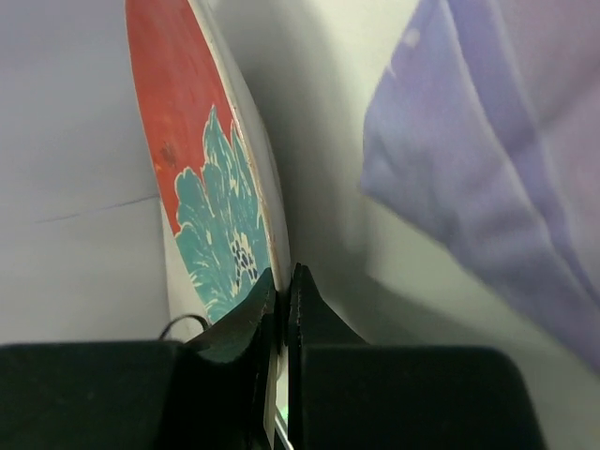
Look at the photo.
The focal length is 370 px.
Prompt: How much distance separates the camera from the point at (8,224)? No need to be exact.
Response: 38 cm

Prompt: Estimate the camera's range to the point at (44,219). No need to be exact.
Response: 40 cm

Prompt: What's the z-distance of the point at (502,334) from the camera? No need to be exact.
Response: 8 cm

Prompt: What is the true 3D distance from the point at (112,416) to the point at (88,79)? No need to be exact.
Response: 40 cm

